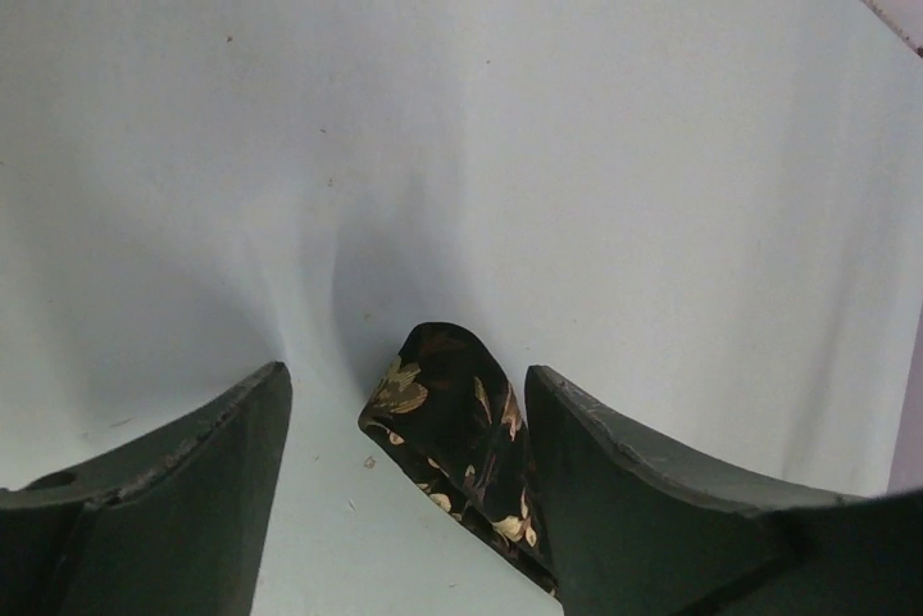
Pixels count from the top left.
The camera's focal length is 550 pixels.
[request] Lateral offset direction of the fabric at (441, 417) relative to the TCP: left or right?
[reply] right
